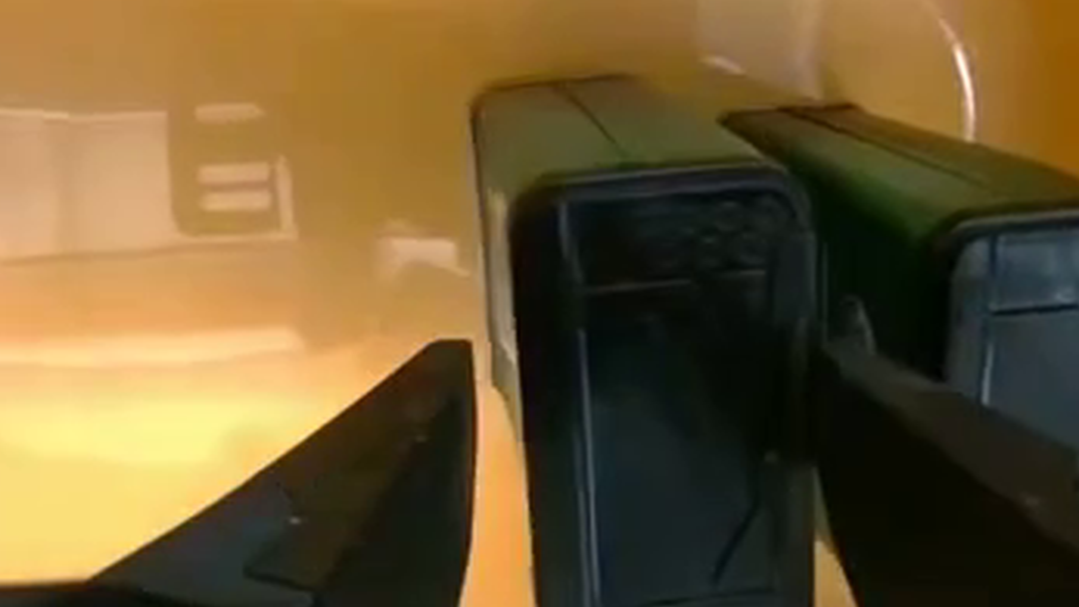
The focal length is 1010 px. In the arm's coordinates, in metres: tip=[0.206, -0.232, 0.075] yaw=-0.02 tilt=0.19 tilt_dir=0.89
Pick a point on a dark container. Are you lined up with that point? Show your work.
Dark container: at (654, 409)
Spot straight below the gripper: (659, 380)
Gap right in the image ≈ -0.002 m
Gap up in the image ≈ -0.002 m
Image right, in the arm's axes = (cos(yaw), sin(yaw)) = (cos(-0.02), sin(-0.02)) = (1.000, -0.020)
Image up, in the arm's axes = (-sin(yaw), cos(yaw)) = (0.020, 1.000)
Move = gap right × image right + gap up × image up = -0.002 × (1.000, -0.020) + (-0.002) × (0.020, 1.000) = (-0.002, -0.002) m
Goal = tip + move = (0.206, -0.232) + (-0.002, -0.002) = (0.204, -0.234) m
Length of the move = √((-0.002)² + (-0.002)²) = 0.003 m
Lined up (within 0.02 m)? 0.003 < 0.02, so yes
